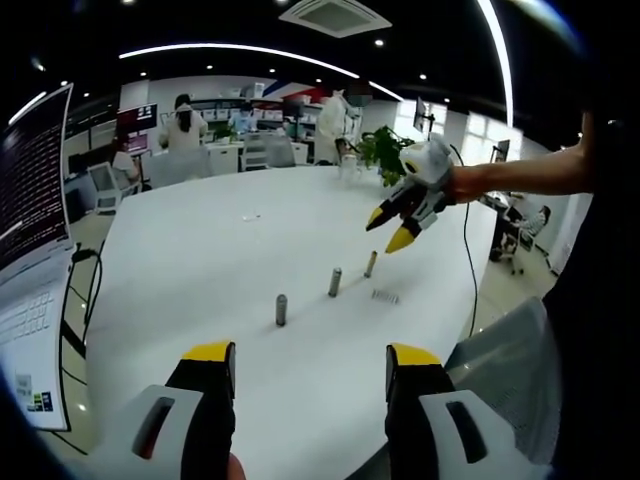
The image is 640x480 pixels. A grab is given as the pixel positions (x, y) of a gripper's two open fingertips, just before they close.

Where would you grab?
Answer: [[322, 283], [346, 283]]

